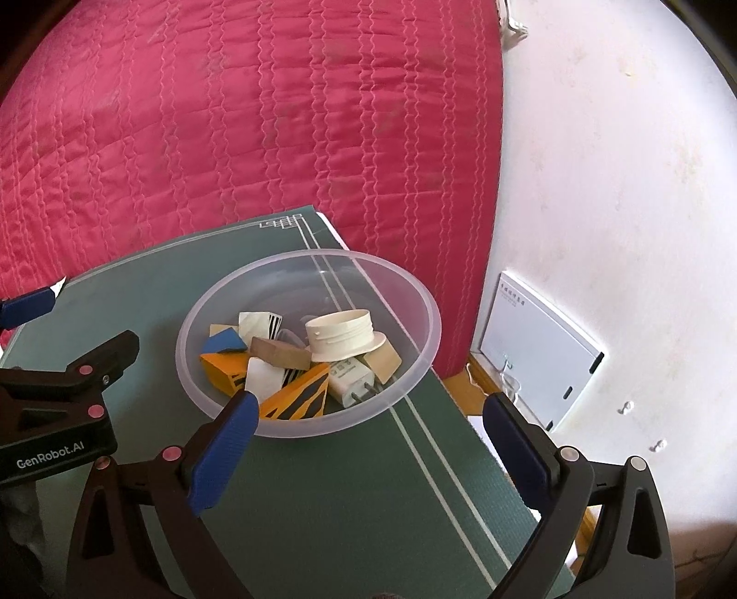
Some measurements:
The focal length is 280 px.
When you look at this photo, can you tell me which of the two, the red quilted bed @ (231, 138) or the white panel @ (539, 350), is positioned farther away from the camera that took it? -> The white panel
Compute the depth of the brown block @ (279, 353) in camera coordinates. -> Approximately 18.0 cm
please estimate depth for the cream threaded cap @ (343, 334) -> Approximately 19.1 cm
